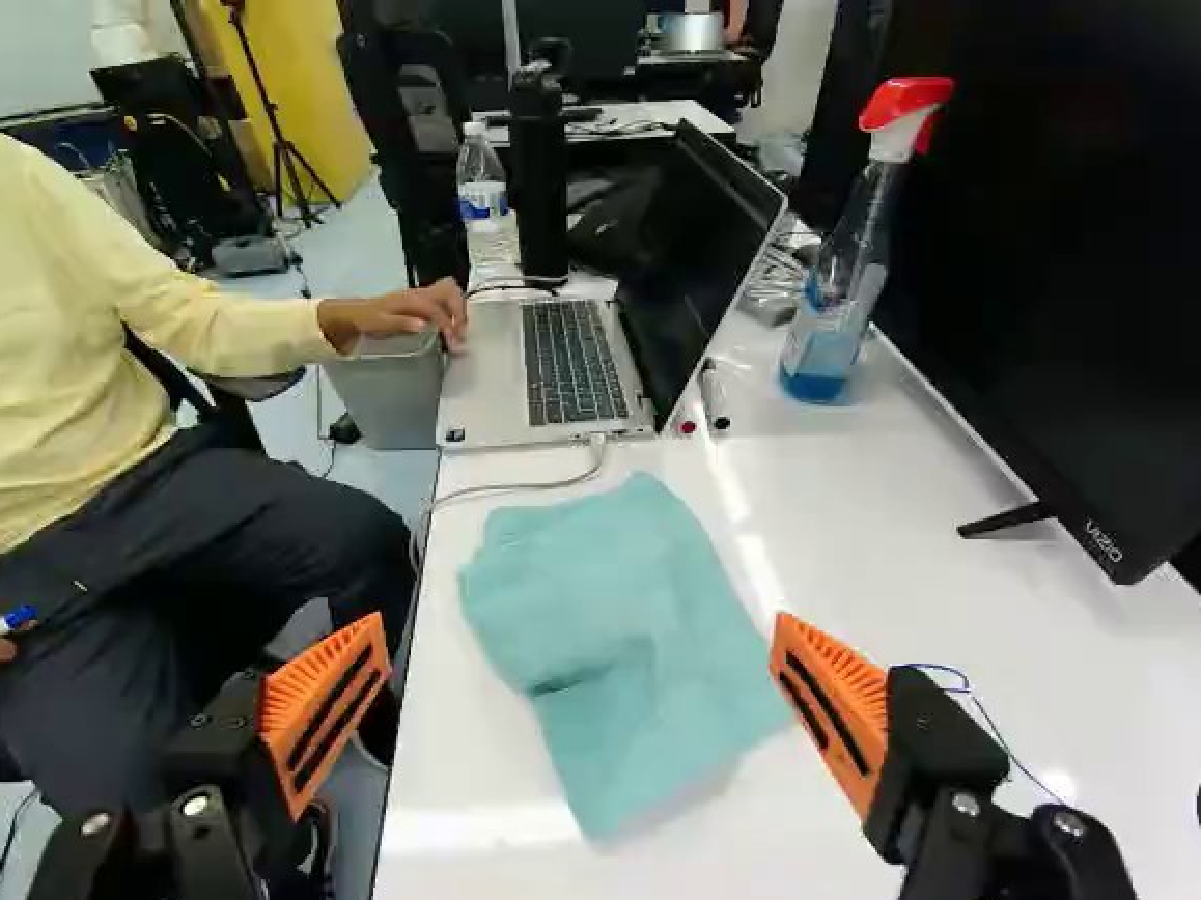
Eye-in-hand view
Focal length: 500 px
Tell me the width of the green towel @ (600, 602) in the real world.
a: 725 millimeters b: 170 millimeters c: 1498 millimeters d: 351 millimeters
b: 170 millimeters
